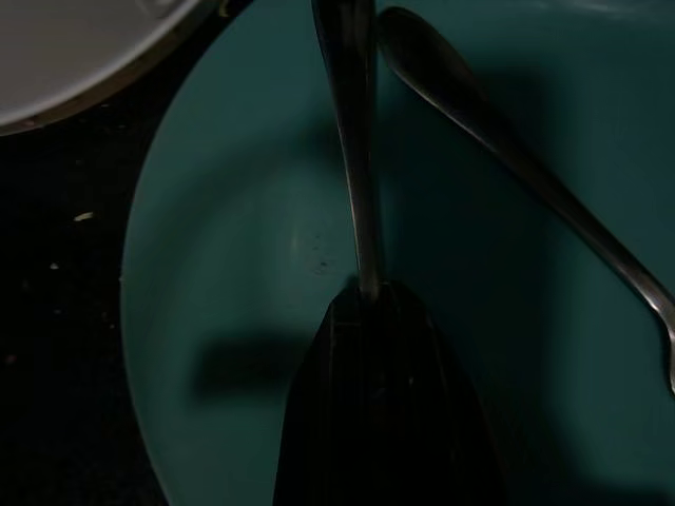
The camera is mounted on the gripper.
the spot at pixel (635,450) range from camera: 10.5 cm
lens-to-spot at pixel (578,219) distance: 10.5 cm
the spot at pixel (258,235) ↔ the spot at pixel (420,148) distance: 4.9 cm
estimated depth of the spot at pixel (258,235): 11.7 cm
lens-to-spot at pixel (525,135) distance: 10.9 cm
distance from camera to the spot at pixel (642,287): 10.4 cm
